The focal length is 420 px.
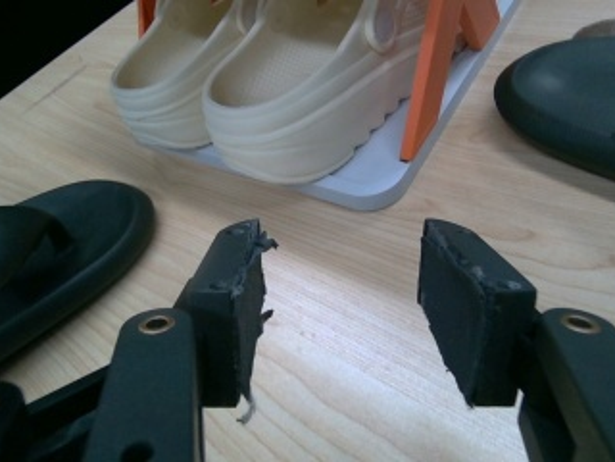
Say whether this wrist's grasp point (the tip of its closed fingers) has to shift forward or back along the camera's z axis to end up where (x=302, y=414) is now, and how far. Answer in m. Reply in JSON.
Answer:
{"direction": "forward", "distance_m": 0.062}

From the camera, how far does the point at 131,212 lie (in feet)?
0.845

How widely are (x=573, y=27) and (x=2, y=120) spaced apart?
525mm

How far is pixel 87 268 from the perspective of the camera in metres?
0.236

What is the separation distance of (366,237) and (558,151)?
10.4 cm

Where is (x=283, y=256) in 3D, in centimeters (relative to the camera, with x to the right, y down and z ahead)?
(-1.3, 1.4, 22.7)

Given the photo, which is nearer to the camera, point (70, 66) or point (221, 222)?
point (221, 222)

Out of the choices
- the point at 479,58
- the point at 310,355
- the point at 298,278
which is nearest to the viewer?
the point at 310,355

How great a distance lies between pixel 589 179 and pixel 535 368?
0.576 feet

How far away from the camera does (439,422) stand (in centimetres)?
15.9

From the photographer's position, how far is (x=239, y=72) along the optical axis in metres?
0.249

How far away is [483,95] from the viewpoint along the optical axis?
0.261 meters

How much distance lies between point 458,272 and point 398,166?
15.4cm

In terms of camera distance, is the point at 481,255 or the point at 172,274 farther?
the point at 172,274

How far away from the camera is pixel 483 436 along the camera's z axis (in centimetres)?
15.2

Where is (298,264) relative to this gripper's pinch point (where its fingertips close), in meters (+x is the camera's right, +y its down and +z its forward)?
(-0.014, 0.011, 0.109)

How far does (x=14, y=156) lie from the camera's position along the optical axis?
0.382 metres

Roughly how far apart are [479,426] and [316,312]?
0.083 meters

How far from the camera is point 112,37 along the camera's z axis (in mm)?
497

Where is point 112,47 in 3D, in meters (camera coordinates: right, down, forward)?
(-0.225, -0.212, 0.479)

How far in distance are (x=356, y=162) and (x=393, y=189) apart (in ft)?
0.099

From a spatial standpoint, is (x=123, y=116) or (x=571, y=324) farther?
(x=123, y=116)

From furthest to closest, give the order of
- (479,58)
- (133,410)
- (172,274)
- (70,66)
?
(70,66), (479,58), (172,274), (133,410)

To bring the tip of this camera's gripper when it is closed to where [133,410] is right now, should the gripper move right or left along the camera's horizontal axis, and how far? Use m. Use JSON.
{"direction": "left", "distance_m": 0.031}

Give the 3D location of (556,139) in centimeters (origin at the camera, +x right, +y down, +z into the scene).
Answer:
(12.1, -4.4, 20.2)

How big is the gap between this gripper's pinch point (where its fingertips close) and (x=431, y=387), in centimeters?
8.8

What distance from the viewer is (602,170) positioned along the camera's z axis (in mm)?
195
